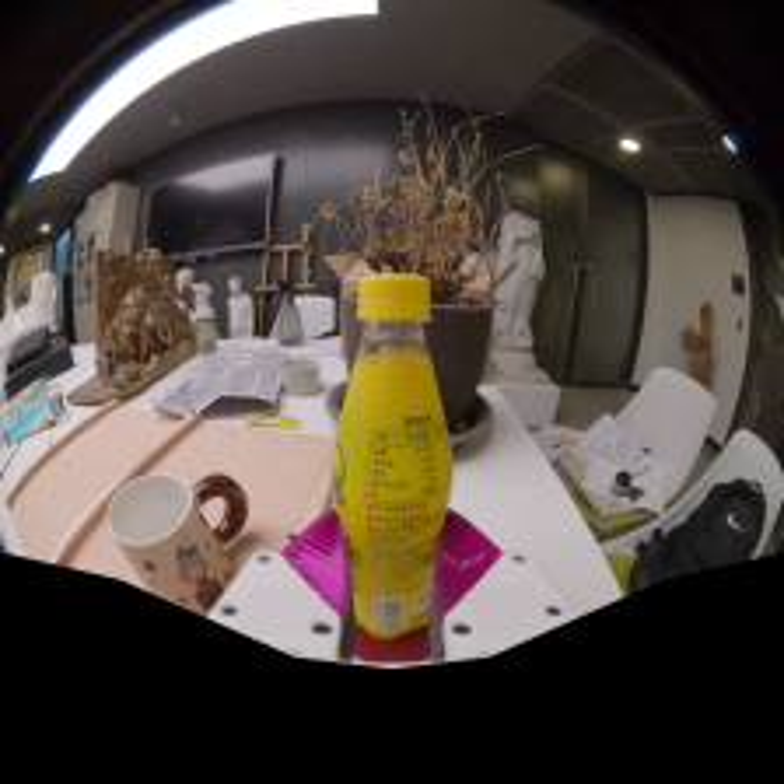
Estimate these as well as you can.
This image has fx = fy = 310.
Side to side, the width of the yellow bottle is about 1.6 in.
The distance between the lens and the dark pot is 15.1 in.
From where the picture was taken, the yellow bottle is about 4.1 in away.
